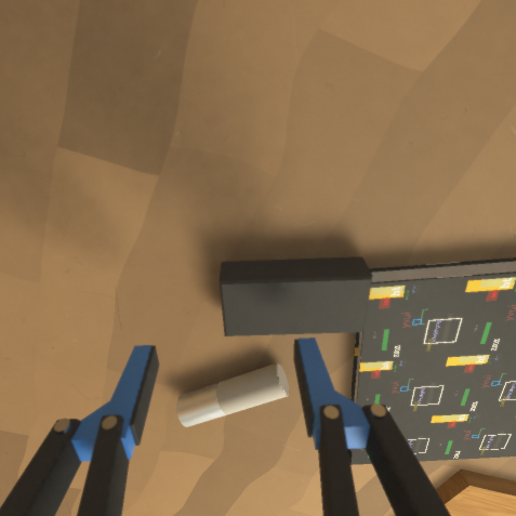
the tray @ x=489, y=511 approach-axis distance ahead of gripper - 3.4 cm.
the battery @ x=233, y=395 approach-axis distance ahead of gripper - 2.4 cm.
the block @ x=294, y=295 approach-axis distance ahead of gripper - 1.9 cm.
the spot at x=10, y=251 approach-axis distance ahead of gripper - 4.0 cm.
the spot at x=12, y=39 approach-axis distance ahead of gripper - 3.7 cm.
Fingers up or down in cam image for the tray @ x=489, y=511 - Down.
L/R offset from the gripper to the block @ x=294, y=295 - Right: 3.1 cm.
